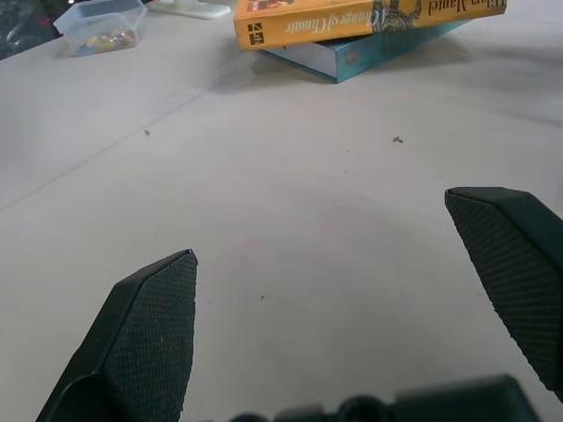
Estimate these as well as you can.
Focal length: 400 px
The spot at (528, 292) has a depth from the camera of 7.0 cm.
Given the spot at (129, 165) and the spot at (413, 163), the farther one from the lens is the spot at (129, 165).
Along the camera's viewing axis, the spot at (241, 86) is 38.8 cm out.
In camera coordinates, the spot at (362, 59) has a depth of 36.6 cm.
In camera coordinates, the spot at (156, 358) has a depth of 7.5 cm.
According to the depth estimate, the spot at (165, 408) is 7.4 cm from the camera.
